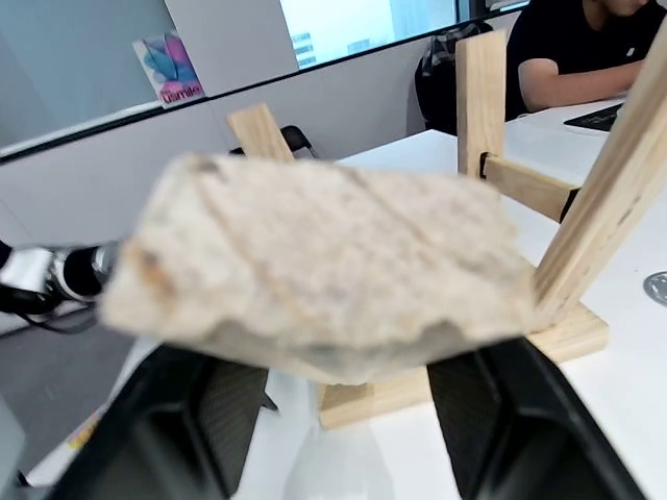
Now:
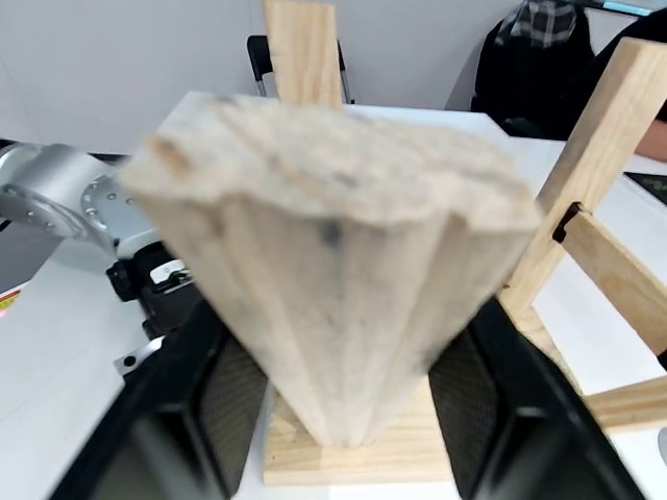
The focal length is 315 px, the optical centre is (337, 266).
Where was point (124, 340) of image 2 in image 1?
hidden
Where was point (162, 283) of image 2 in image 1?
hidden
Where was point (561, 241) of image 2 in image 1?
[484, 176]
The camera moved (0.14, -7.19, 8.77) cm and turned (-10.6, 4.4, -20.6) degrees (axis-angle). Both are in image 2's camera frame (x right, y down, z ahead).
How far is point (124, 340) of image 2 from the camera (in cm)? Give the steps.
Match in image 1: hidden, so can't triangulate
Depth by eye ≈ 25.6 cm
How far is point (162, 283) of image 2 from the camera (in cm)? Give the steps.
Match in image 1: hidden, so can't triangulate
Depth by eye ≈ 20.2 cm
